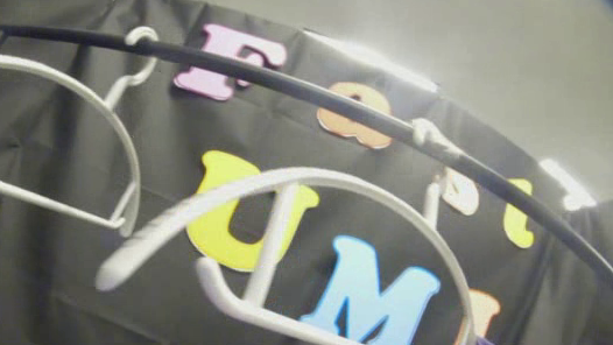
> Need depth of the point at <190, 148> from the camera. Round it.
around 40 in
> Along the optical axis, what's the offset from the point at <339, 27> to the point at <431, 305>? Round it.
around -84 in
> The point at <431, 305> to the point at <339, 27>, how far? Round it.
around 111 in
